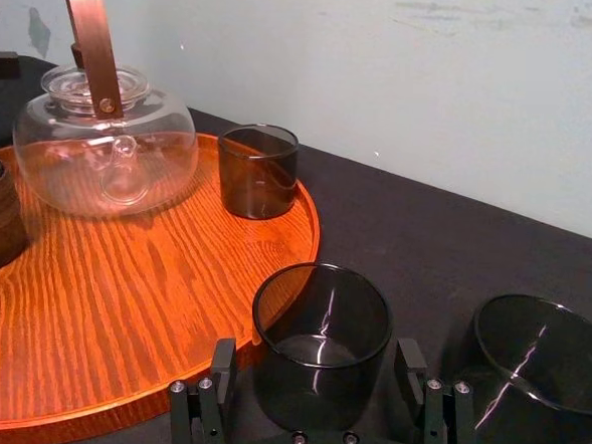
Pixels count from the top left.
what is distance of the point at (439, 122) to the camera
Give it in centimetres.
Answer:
38.7
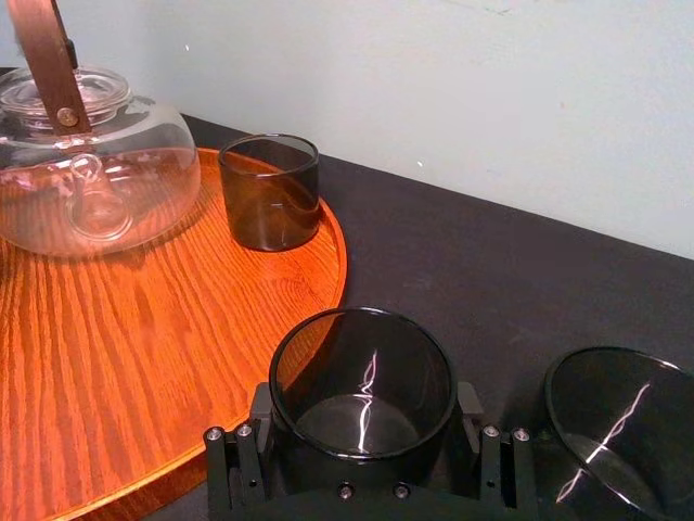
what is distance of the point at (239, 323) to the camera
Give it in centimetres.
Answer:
24.0
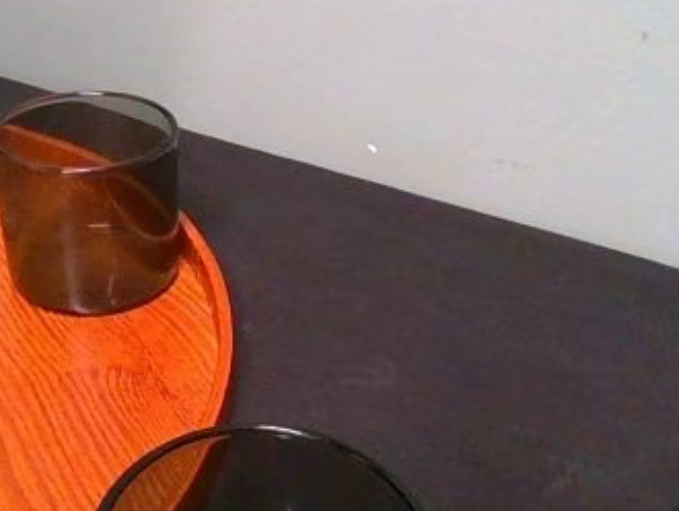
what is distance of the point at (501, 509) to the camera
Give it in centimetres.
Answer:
23.2
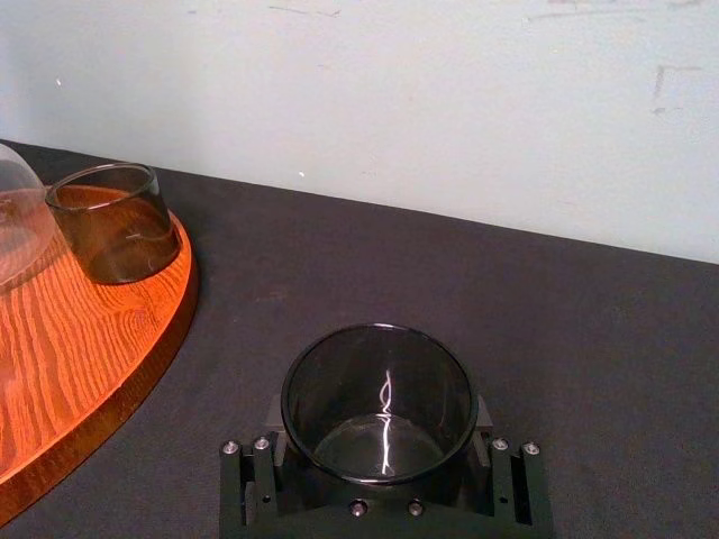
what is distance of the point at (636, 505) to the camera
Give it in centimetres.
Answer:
16.9
